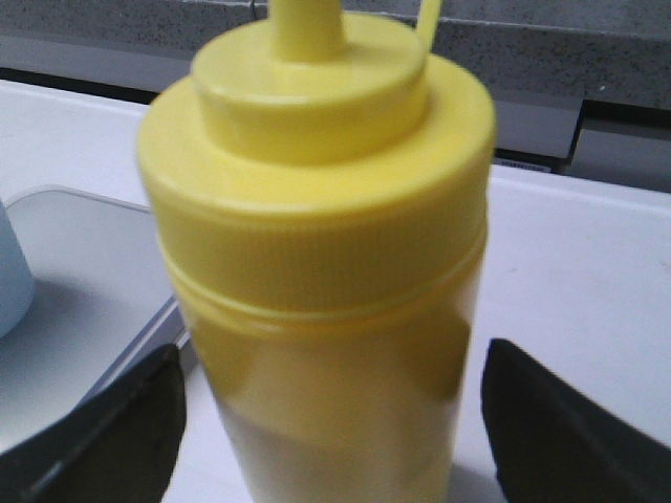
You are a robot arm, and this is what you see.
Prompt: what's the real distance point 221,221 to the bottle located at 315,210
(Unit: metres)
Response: 0.013 metres.

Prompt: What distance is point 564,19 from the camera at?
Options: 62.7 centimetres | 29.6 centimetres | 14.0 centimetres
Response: 29.6 centimetres

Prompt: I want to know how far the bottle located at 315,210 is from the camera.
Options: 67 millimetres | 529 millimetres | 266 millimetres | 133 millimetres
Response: 67 millimetres

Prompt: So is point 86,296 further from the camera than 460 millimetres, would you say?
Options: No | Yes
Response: No

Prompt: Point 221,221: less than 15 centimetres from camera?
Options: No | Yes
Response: Yes

